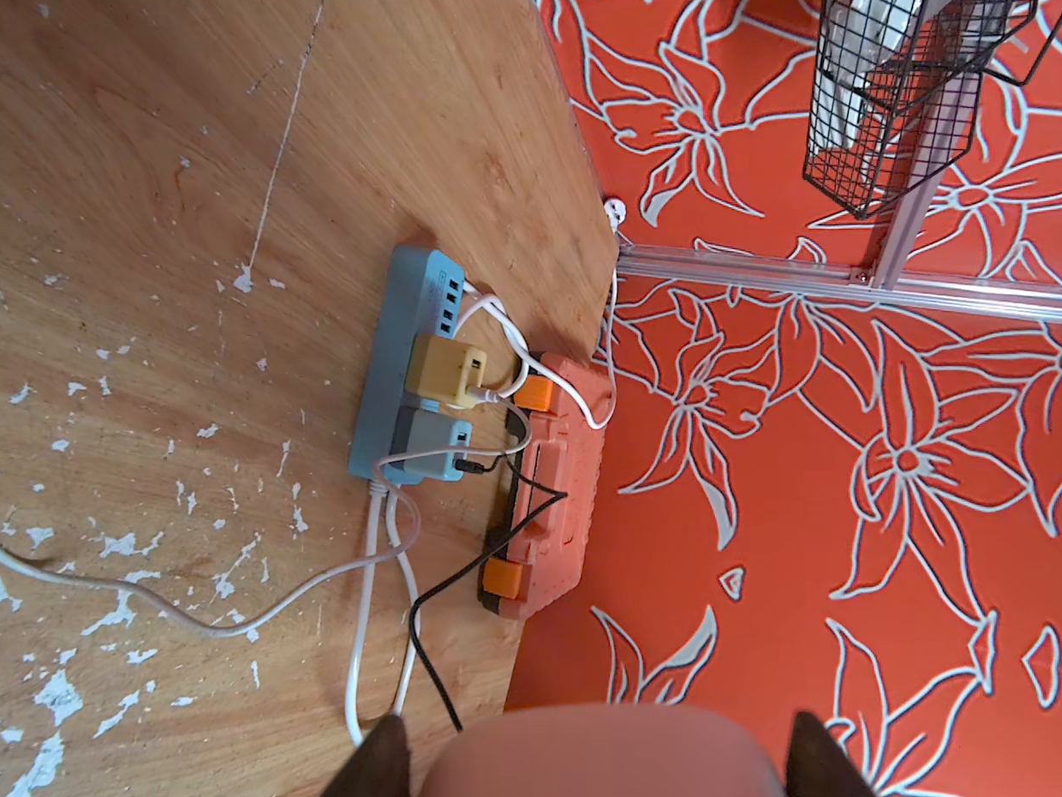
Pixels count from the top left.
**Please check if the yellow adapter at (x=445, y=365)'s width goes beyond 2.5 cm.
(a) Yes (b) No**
a

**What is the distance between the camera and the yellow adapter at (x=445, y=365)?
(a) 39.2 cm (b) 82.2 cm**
a

